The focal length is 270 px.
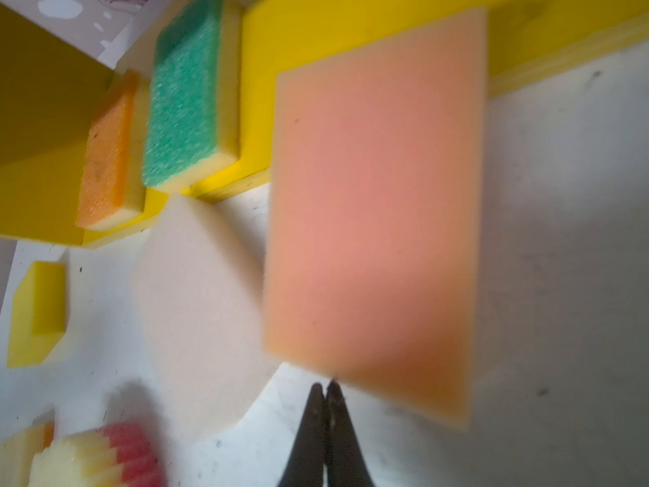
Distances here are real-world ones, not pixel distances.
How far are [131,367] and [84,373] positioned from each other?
85 mm

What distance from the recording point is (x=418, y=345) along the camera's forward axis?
0.074m

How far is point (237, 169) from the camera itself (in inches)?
6.29

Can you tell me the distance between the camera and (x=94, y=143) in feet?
0.791

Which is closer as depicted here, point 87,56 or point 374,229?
point 374,229

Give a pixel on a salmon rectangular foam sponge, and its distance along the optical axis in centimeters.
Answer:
[376, 220], 8.3 centimeters

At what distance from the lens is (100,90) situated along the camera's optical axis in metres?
0.303

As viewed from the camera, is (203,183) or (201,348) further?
(203,183)

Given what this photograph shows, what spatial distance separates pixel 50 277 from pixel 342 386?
14.52 inches

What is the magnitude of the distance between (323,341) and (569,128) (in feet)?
0.341

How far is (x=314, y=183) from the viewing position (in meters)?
0.096

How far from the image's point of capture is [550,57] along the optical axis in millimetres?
86

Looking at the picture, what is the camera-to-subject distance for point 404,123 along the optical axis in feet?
0.267

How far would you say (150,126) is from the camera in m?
0.185

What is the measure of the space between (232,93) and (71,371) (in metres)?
0.293

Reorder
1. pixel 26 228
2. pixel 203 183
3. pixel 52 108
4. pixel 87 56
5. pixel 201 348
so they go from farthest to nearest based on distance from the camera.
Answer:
pixel 87 56, pixel 52 108, pixel 26 228, pixel 203 183, pixel 201 348

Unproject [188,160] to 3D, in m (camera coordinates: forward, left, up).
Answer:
(0.156, 0.078, 0.044)

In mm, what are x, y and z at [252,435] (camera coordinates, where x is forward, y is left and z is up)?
(139, 36, -90)
